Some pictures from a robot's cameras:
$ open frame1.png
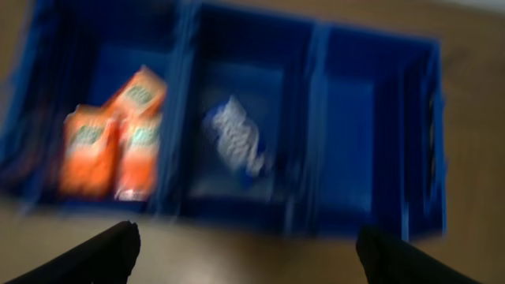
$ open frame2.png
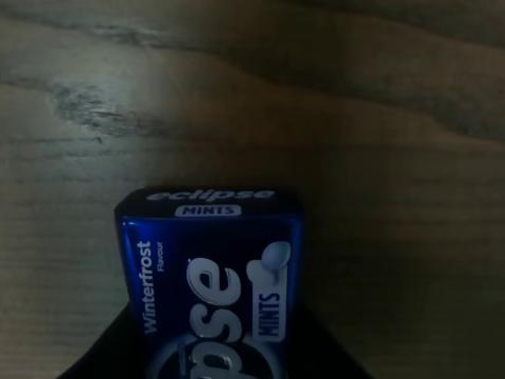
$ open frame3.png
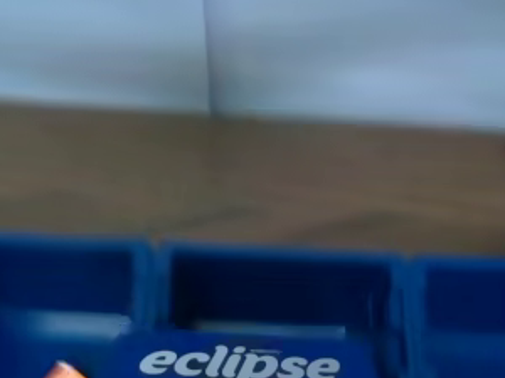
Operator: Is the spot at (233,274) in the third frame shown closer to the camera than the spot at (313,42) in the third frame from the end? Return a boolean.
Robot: false
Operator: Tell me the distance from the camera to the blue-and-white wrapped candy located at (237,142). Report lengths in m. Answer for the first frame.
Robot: around 0.232 meters
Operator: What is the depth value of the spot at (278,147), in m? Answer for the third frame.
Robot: around 0.352 meters
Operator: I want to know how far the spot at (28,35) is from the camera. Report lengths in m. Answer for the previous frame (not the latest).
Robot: around 0.075 meters
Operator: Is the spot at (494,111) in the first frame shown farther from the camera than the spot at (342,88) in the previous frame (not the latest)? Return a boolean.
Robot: true
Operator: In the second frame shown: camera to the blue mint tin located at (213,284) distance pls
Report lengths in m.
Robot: around 0.070 meters
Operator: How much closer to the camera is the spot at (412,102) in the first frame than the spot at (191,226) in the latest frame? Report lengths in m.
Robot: 0.103 meters
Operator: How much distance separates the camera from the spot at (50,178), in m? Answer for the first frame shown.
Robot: around 0.192 meters
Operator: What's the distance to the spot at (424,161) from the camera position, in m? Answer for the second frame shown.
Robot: around 0.091 meters
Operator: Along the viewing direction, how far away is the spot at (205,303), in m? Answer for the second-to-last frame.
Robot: around 0.070 meters
